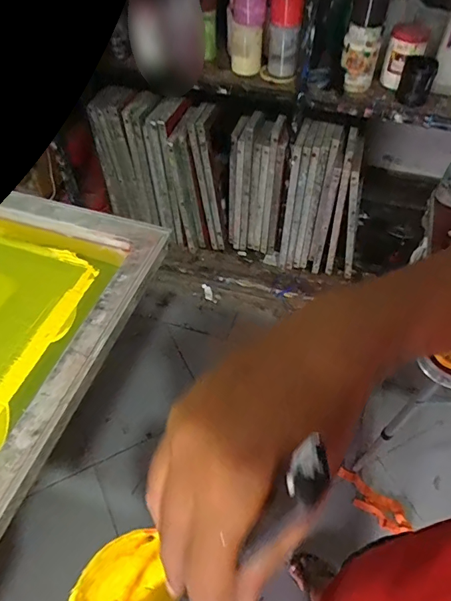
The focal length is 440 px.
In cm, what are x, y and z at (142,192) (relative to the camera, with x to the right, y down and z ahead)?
(-29.6, -38.4, 160.0)

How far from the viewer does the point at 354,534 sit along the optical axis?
3.998 ft

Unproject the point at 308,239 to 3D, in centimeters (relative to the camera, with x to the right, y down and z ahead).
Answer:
(30.0, -21.9, 157.3)

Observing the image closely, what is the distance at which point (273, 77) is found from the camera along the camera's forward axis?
1.277 m

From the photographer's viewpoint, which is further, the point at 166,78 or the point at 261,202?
the point at 261,202

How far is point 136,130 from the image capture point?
1431 millimetres

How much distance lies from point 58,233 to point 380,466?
1.155 meters

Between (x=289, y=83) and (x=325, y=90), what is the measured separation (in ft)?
0.344

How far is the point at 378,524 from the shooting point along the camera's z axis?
1240mm

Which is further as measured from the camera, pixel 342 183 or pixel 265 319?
pixel 265 319

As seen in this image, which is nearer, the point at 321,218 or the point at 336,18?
the point at 336,18

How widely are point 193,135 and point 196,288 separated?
61.8 centimetres

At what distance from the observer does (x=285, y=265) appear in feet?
5.448

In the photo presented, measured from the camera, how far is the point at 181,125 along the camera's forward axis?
1376 mm

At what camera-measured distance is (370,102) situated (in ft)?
4.060

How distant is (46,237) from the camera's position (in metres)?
0.660

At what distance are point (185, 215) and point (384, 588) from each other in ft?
4.801

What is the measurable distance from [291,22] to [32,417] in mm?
1138

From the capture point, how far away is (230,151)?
143.0 centimetres

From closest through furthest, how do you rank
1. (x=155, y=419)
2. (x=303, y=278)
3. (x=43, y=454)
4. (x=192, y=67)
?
(x=43, y=454)
(x=192, y=67)
(x=155, y=419)
(x=303, y=278)

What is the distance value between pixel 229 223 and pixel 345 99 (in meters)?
0.591

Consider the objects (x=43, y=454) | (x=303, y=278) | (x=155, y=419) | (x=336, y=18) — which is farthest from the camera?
(x=303, y=278)

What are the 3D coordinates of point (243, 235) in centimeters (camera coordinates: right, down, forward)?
(6.9, -25.0, 169.5)
